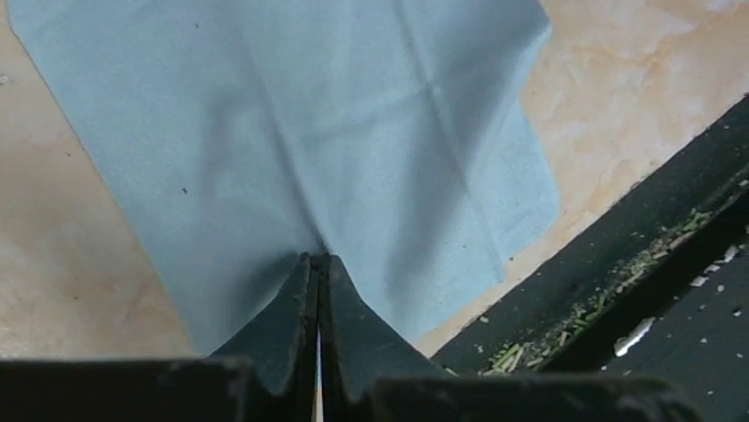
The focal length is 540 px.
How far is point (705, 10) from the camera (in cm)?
17.6
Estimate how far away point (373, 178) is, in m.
0.15
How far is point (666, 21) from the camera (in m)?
0.17
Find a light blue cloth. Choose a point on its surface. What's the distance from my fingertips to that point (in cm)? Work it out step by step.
Where the fingertips would meet: pixel (321, 270), depth ≈ 14.9 cm
Light blue cloth: pixel (285, 59), depth ≈ 14.6 cm
Forward = object depth - fingertip depth = 14.6 - 14.9 = -0.3 cm
Right of the fingertips ≈ -1.0 cm
Down from the fingertips ≈ -5.8 cm
Straight-line distance = sqrt(forward^2 + right^2 + down^2) = sqrt((-0.3)^2 + (-1.0)^2 + (-5.8)^2) = 5.9 cm
